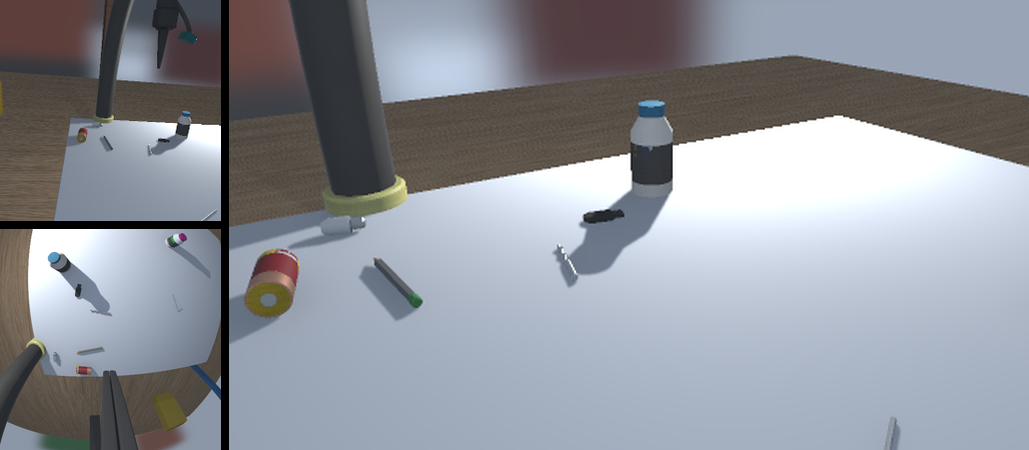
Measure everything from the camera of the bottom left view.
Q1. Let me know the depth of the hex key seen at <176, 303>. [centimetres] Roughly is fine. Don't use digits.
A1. thirty-eight centimetres

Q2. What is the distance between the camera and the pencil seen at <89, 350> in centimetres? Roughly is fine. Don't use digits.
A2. forty centimetres

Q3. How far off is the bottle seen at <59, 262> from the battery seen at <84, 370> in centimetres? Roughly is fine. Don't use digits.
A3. thirty-eight centimetres

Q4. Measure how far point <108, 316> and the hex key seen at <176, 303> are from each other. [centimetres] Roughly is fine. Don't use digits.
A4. twenty-nine centimetres

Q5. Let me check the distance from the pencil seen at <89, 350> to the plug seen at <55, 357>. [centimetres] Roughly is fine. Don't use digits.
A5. fourteen centimetres

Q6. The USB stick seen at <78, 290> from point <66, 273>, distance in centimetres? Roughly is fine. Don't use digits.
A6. eight centimetres

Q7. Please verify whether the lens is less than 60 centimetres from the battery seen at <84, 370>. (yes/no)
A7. yes

